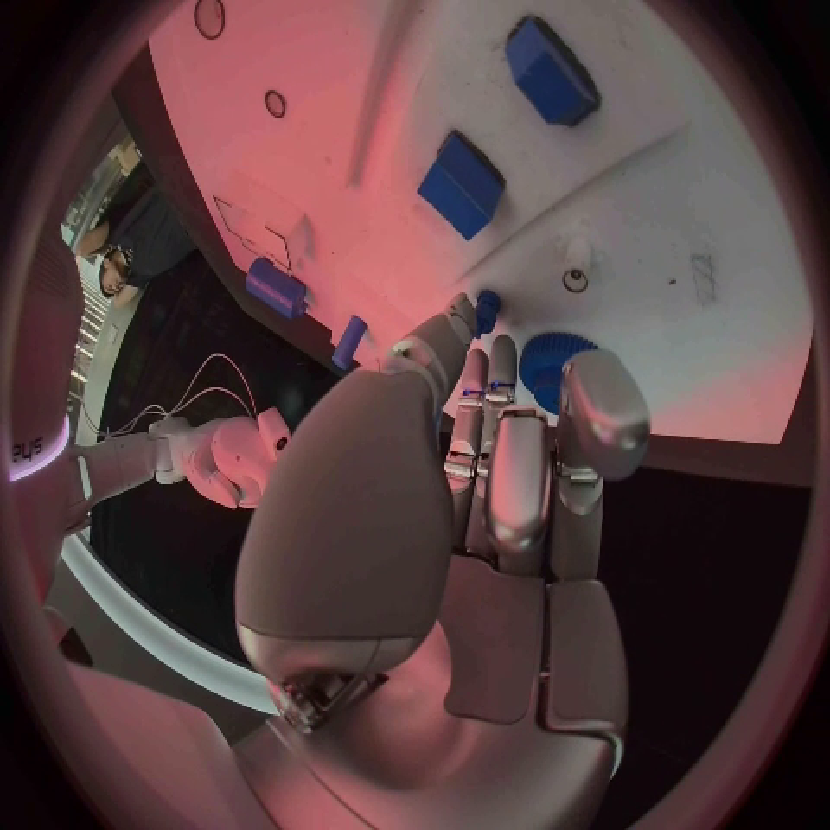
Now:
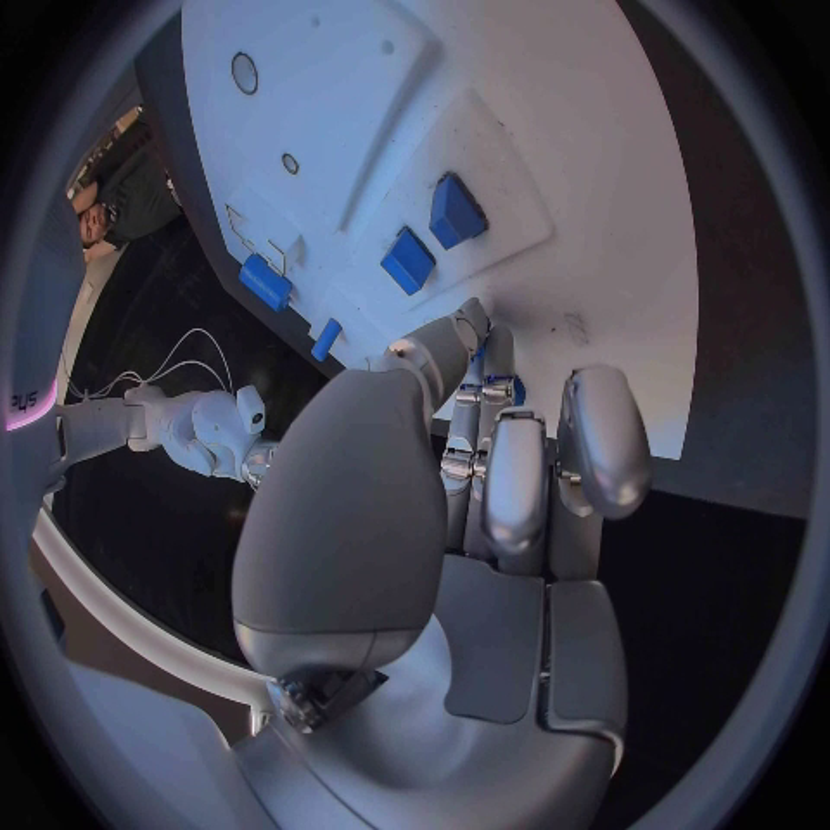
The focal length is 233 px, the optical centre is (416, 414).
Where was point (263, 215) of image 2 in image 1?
[256, 197]
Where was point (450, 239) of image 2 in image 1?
[556, 101]
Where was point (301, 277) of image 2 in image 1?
[314, 273]
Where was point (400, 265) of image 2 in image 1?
[456, 184]
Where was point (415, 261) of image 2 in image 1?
[475, 183]
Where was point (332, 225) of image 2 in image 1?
[340, 174]
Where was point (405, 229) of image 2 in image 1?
[453, 135]
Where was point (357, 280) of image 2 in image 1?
[381, 255]
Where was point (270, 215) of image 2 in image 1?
[264, 195]
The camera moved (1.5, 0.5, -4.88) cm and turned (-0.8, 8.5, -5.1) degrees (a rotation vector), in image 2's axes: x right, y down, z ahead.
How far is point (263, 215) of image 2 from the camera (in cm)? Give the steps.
Match in image 1: (256, 197)
Lens distortion: too large to triangulate
Depth by eye ≈ 13.3 cm
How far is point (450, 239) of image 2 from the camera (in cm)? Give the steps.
Match in image 1: (556, 101)
Lens distortion: too large to triangulate
Depth by eye ≈ 7.6 cm
